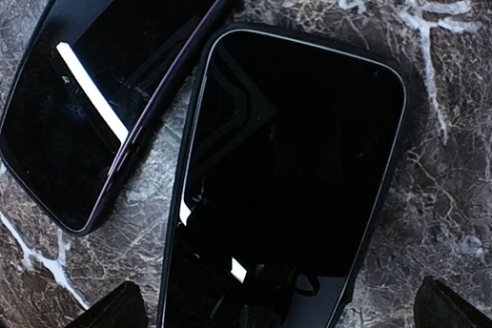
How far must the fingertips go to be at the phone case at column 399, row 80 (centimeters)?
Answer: 8.3 cm
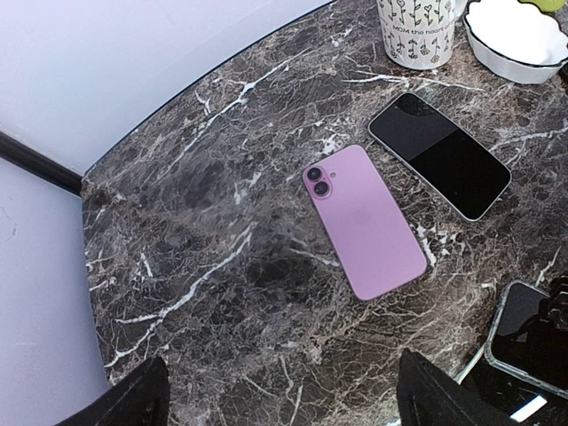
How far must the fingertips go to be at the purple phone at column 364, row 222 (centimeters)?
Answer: 19.9 cm
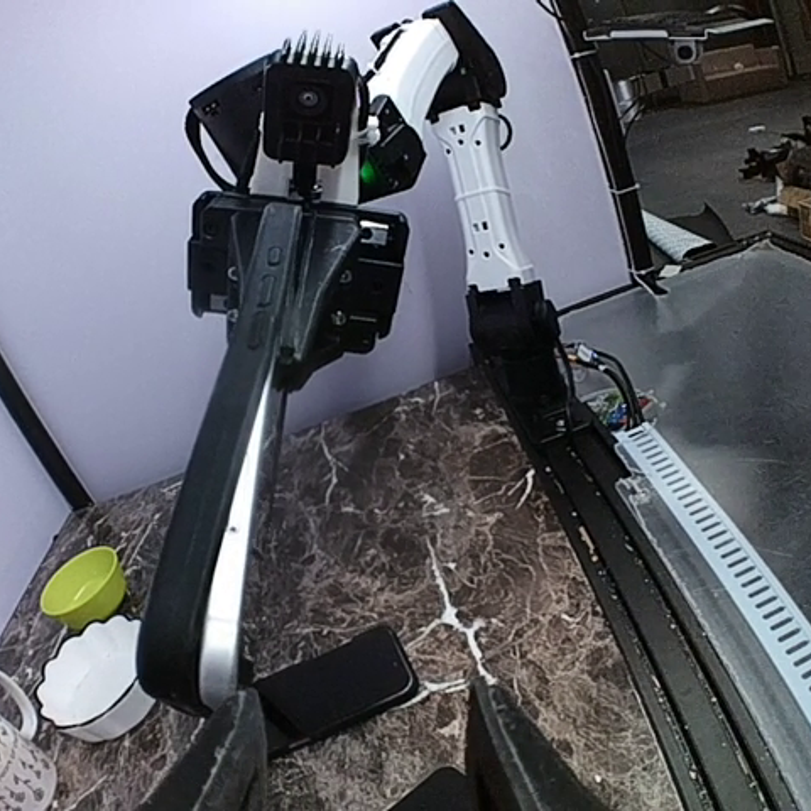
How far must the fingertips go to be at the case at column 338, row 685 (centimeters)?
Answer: 35.2 cm
